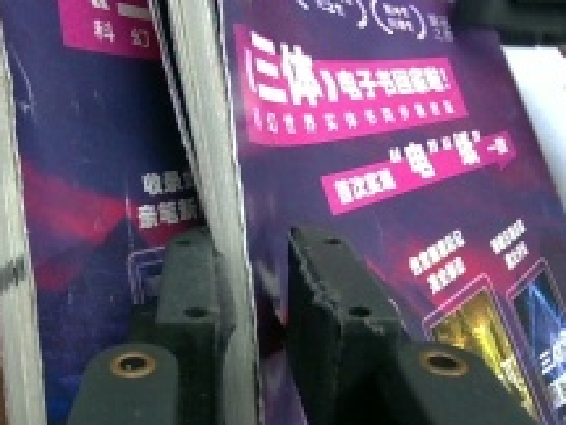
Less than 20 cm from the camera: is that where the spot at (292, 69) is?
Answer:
yes
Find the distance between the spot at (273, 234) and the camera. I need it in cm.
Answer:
11.5 cm
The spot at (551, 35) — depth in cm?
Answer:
22.2 cm
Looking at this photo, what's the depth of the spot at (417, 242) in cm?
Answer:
17.2 cm
